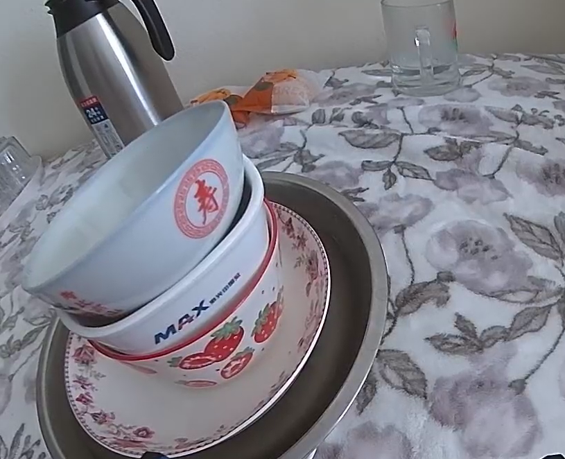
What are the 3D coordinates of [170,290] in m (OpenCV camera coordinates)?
(-0.041, 0.021, 0.151)

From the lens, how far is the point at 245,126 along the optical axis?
50.6 centimetres

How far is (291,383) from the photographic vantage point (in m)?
0.185

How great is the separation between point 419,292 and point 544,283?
84 millimetres

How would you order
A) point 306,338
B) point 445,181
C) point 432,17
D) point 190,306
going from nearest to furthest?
point 190,306 → point 306,338 → point 445,181 → point 432,17

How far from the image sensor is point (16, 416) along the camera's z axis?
30.0 cm

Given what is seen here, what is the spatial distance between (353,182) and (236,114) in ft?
0.657

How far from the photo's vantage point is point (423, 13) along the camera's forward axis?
1.290 ft

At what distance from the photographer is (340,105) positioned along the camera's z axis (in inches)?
19.01

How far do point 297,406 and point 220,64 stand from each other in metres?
0.583

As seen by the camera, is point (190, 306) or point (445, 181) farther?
point (445, 181)

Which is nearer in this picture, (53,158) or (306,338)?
(306,338)

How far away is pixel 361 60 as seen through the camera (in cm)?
60.6

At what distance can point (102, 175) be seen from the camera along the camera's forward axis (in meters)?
0.219

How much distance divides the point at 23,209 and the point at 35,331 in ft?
1.126

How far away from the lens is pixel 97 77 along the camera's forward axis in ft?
1.563

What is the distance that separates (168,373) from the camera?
0.184m

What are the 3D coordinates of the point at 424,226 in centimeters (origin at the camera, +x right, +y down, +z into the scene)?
(10.4, -0.4, 30.3)

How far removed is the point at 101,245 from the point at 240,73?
0.573 m

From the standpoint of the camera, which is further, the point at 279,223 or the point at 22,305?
the point at 22,305

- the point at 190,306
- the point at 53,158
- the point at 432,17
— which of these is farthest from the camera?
the point at 53,158

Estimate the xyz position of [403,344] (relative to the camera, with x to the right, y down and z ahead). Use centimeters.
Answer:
(7.1, 6.7, 23.7)

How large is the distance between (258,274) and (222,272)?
0.023m
